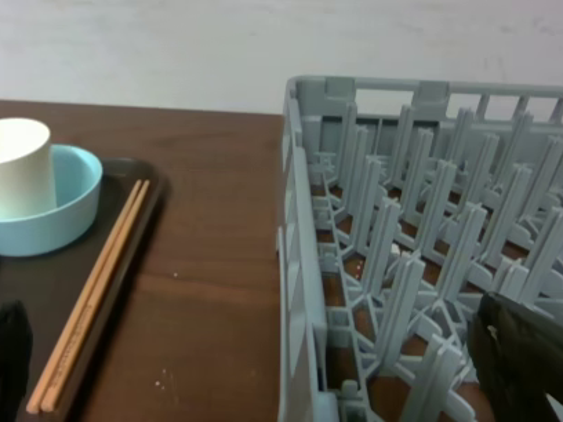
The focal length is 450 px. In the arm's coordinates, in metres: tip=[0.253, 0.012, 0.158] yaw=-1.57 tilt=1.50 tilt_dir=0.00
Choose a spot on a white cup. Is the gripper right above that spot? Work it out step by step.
White cup: at (13, 179)
Spot straight below the gripper: below the picture
Gap right in the picture ~ -0.167 m
Gap up in the picture ~ 0.212 m
Picture right, in the arm's axes = (cos(yaw), sin(yaw)) = (cos(-1.57), sin(-1.57)) = (0.001, -1.000)
Picture up, in the arm's axes = (-sin(yaw), cos(yaw)) = (1.000, 0.001)
Move = gap right * picture right + gap up * picture up = -0.167 * (0.001, -1.000) + 0.212 * (1.000, 0.001) = (0.212, 0.167) m
New position = tip + move = (0.253, 0.012) + (0.212, 0.167) = (0.465, 0.179) m
Length of the move = sqrt(0.212**2 + 0.167**2) = 0.270 m
Lined up (within 0.02 m)? 0.270 >= 0.02, so no
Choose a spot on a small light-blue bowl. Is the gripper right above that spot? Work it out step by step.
Small light-blue bowl: at (28, 236)
Spot straight below the gripper: below the picture
Gap right in the picture ~ -0.166 m
Gap up in the picture ~ 0.209 m
Picture right, in the arm's axes = (cos(yaw), sin(yaw)) = (cos(-1.57), sin(-1.57)) = (0.001, -1.000)
Picture up, in the arm's axes = (-sin(yaw), cos(yaw)) = (1.000, 0.001)
Move = gap right * picture right + gap up * picture up = -0.166 * (0.001, -1.000) + 0.209 * (1.000, 0.001) = (0.209, 0.166) m
New position = tip + move = (0.253, 0.012) + (0.209, 0.166) = (0.462, 0.178) m
Length of the move = sqrt(0.209**2 + 0.166**2) = 0.267 m
Lined up (within 0.02 m)? 0.267 >= 0.02, so no
